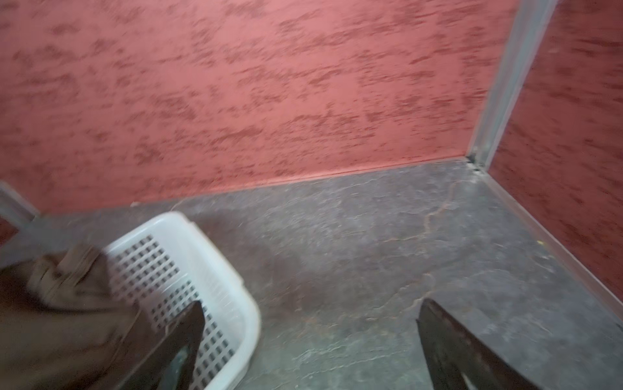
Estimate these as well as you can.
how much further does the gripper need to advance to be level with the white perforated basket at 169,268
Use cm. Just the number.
21.5
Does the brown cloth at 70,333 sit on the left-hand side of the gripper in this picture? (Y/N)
Y
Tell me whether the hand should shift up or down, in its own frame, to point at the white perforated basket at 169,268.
down
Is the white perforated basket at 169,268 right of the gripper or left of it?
left
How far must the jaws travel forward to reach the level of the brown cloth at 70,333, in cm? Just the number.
8.2
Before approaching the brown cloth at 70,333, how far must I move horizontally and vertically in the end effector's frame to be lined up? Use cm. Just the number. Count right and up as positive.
-24.7, -14.2
